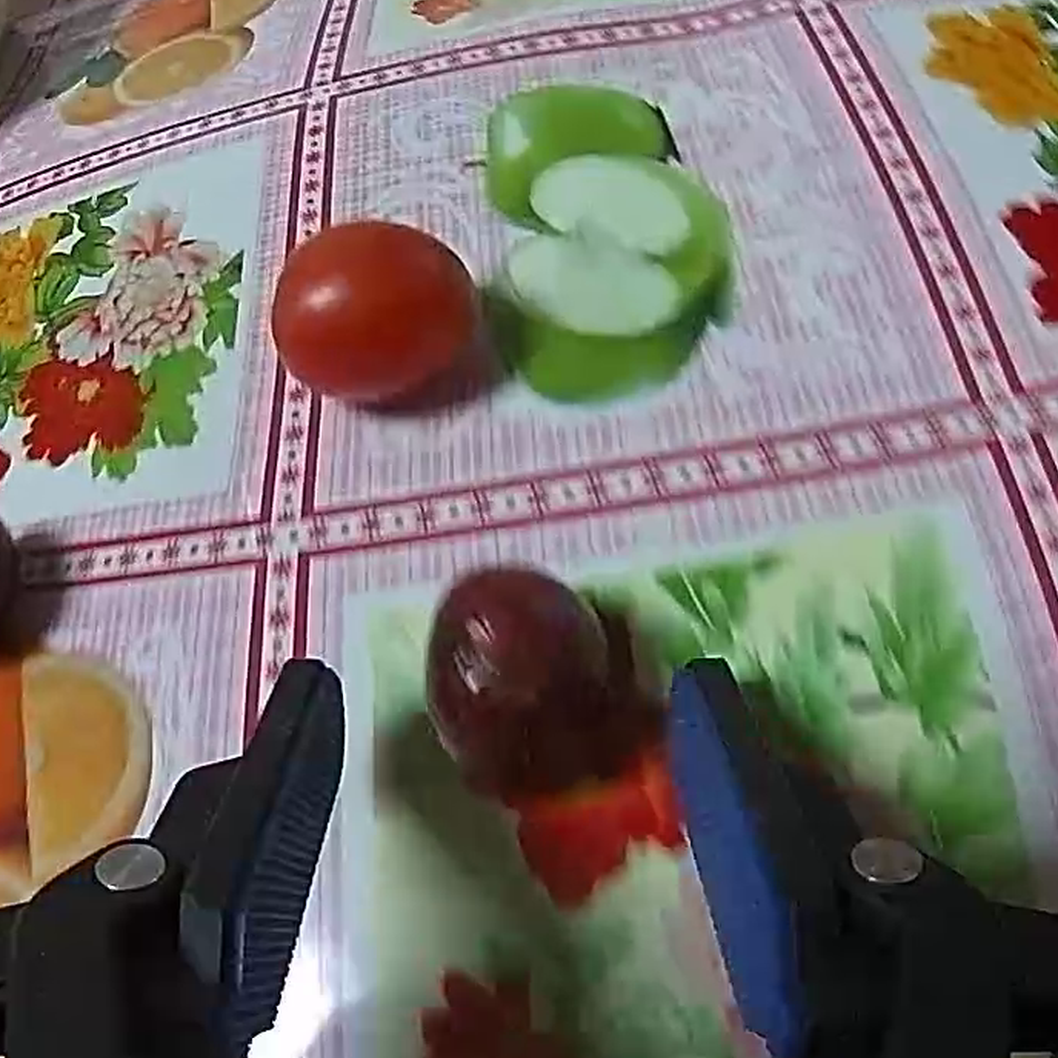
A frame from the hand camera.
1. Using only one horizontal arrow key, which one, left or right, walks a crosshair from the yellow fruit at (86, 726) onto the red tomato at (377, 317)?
right
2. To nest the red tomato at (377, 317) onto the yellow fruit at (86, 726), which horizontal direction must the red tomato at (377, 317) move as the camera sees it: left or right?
left
